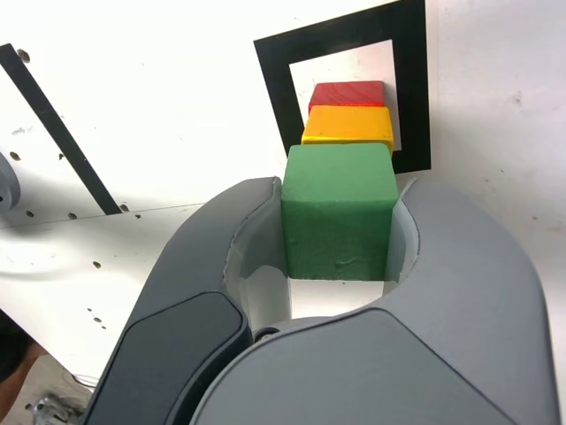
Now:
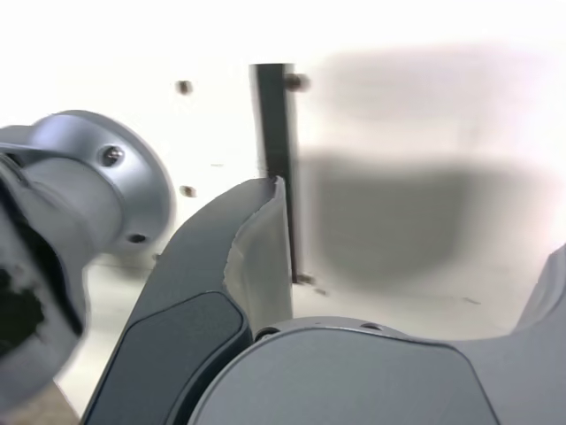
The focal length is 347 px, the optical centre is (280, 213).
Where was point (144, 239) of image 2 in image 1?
[2, 199]
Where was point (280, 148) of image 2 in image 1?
[44, 107]
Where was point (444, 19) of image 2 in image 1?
out of view
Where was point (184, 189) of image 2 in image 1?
[12, 154]
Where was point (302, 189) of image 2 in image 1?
[75, 135]
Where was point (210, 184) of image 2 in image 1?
[23, 146]
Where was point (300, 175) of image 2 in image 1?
[67, 125]
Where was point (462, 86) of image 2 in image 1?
[114, 28]
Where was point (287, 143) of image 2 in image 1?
[45, 103]
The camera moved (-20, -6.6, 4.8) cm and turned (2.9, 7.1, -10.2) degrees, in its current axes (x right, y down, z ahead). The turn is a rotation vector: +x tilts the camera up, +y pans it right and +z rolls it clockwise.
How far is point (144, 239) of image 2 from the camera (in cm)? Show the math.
Same point in image 1: (2, 199)
Lens distortion: small
Without the rotation = (2, 199) rotated by (-2.9, -7.1, 10.2) degrees = (-69, 157)
Shift in x = -69 - 144 = -213 px
Pixels from centre = -69 - 280 = -349 px
Depth = (focal length * move right - pixels from centre * move ahead) / shift = (347 * (-20) - (-349) * 4.8) / (-213) = (-6940 - (-1675.2)) / (-213) = -5264.8 / (-213) = 24.7 cm
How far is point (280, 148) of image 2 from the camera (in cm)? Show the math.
Same point in image 1: (44, 107)
Lens distortion: small
Without the rotation = (44, 107) rotated by (-2.9, -7.1, 10.2) degrees = (4, 70)
Shift in x = 4 - 280 = -276 px
Pixels from centre = 4 - 280 = -276 px
Depth = (focal length * move right - pixels from centre * move ahead) / shift = (347 * (-20) - (-276) * 4.8) / (-276) = (-6940 - (-1324.8)) / (-276) = -5615.2 / (-276) = 20.3 cm
